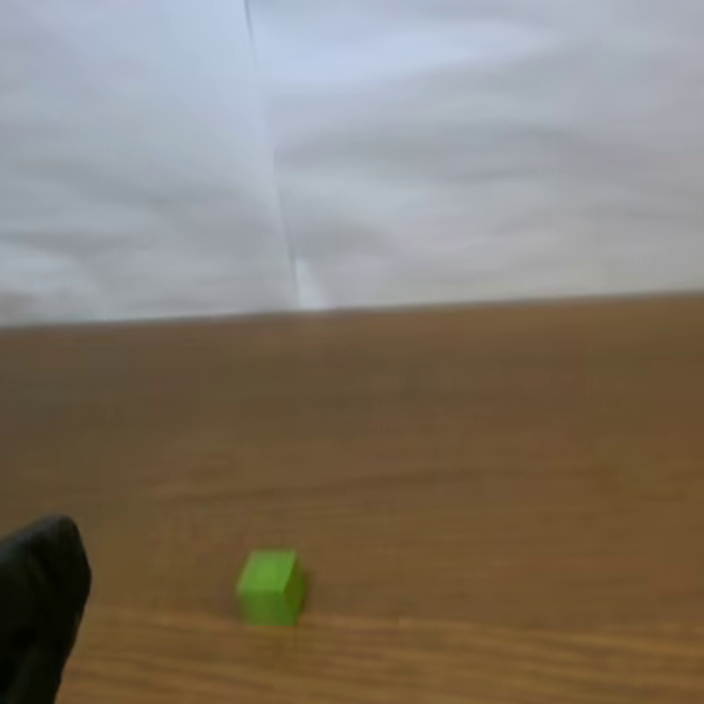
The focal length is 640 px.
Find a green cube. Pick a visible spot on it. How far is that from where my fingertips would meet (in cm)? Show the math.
Where the fingertips would meet: pixel (397, 555), depth: about 9.9 cm
Green cube: pixel (270, 589), depth: about 33.1 cm
Forward = object depth - fingertip depth = 33.1 - 9.9 = 23.2 cm
Right of the fingertips: about -6.5 cm
Down from the fingertips: about 8.9 cm
Distance = sqrt(forward^2 + right^2 + down^2) = sqrt(23.2^2 + (-6.5)^2 + 8.9^2) = 25.7 cm
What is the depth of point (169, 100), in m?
0.61
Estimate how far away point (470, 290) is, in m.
0.67
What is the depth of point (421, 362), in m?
0.57
